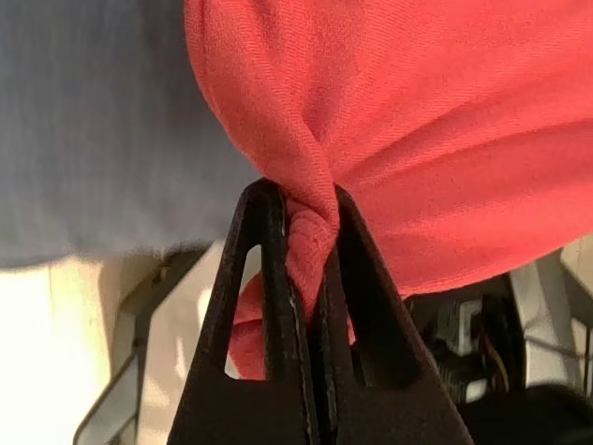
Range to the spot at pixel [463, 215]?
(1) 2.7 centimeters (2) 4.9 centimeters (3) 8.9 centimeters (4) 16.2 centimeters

4

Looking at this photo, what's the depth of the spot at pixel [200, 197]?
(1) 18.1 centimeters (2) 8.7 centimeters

1

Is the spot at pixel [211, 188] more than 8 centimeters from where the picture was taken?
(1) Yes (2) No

1

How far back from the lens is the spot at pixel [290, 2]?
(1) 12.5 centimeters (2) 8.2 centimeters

1

